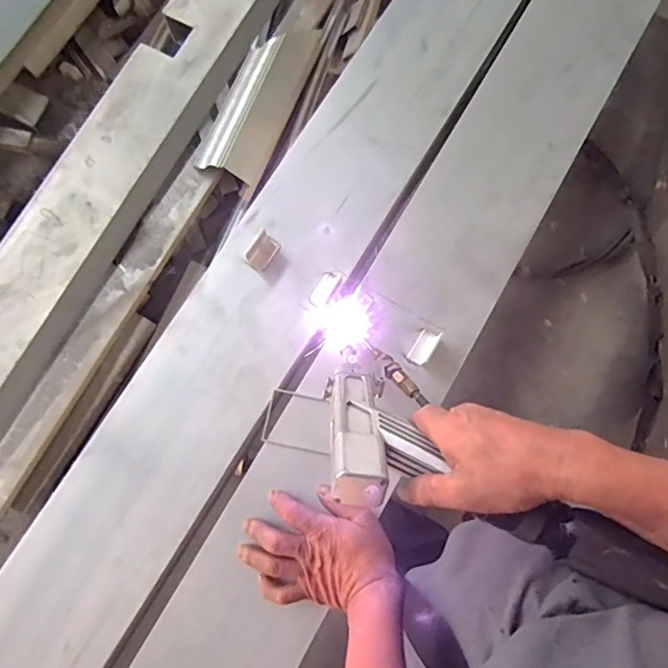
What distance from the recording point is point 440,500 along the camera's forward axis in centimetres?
35.1

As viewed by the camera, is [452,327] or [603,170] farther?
[603,170]

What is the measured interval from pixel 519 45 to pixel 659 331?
39.60 inches

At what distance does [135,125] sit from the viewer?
0.721m

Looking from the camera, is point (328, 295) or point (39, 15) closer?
point (328, 295)

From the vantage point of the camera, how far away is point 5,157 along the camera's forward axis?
1389mm

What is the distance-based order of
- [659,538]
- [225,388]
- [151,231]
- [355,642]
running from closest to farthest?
[659,538] < [355,642] < [225,388] < [151,231]

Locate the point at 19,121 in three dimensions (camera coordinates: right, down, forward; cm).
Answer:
(-90.8, -61.3, 139.2)

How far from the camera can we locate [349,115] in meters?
0.600

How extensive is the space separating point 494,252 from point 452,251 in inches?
1.96

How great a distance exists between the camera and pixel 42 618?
501 millimetres

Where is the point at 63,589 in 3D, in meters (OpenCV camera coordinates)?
(-0.286, 0.269, 0.509)

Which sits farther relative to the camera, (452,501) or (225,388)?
(225,388)

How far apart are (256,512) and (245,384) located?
5.50 inches

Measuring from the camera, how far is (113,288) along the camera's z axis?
1.272 metres

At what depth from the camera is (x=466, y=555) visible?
0.448 metres

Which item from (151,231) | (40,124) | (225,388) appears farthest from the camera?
(40,124)

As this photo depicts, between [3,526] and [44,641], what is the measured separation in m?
0.917

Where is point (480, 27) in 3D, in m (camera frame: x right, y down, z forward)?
(0.196, -0.409, 0.646)

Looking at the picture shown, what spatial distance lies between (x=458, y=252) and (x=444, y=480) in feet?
1.052

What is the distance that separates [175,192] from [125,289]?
294mm

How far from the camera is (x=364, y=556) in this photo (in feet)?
1.565

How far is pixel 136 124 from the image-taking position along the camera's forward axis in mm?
723
